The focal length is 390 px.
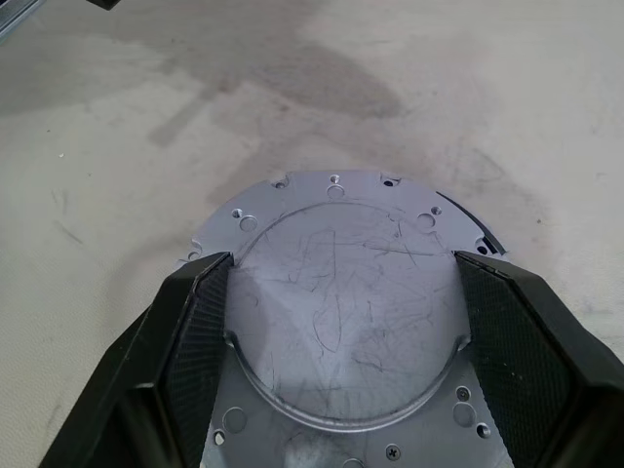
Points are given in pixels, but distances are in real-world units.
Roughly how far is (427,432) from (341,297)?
0.117ft

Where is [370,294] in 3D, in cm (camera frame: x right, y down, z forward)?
(1.6, 1.6, 9.9)

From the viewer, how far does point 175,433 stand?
0.206ft

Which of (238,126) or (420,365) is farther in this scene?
(238,126)

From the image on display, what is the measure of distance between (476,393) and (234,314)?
60 mm

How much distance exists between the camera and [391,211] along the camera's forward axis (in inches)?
4.40

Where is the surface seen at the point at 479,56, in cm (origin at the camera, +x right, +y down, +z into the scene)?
(8.1, -8.4, 18.1)

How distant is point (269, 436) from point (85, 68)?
19.4 centimetres

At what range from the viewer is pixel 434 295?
0.099 metres

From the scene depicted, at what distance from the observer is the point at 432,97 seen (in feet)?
0.560

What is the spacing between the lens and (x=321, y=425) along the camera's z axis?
0.085 metres

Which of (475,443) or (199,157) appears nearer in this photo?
(475,443)

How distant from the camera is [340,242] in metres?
0.107

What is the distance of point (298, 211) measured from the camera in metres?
0.112

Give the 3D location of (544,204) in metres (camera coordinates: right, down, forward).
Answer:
(0.089, -0.011, 0.144)

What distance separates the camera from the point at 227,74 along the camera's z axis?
18.3 centimetres

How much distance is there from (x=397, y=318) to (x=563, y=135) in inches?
4.77

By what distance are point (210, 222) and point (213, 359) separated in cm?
4.4

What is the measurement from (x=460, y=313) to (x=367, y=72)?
12.7 cm

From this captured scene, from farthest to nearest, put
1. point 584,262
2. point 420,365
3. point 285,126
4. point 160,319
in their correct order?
1. point 285,126
2. point 584,262
3. point 420,365
4. point 160,319

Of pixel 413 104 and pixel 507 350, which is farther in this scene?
pixel 413 104

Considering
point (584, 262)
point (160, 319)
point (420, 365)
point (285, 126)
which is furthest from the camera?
point (285, 126)

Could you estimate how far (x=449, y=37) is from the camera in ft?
0.616
